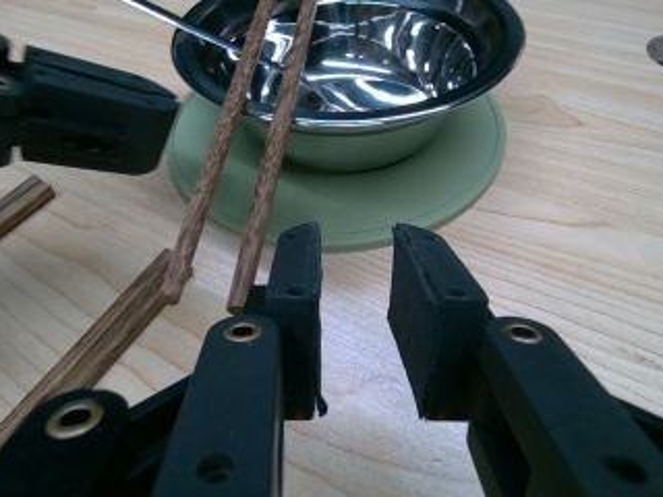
### Tell me the distance from the viewpoint to point (241, 71). Roughly is fine.
~5 in

### Need depth of point (550, 284) from the camera. Roughly is fine.
~6 in

### I wonder if point (405, 212) is further away from the camera than point (59, 73).
yes

### What's the camera's distance to point (85, 371)? Roughly is fine.
~6 in

### is point (533, 249) closer than 5 in to the camera
no

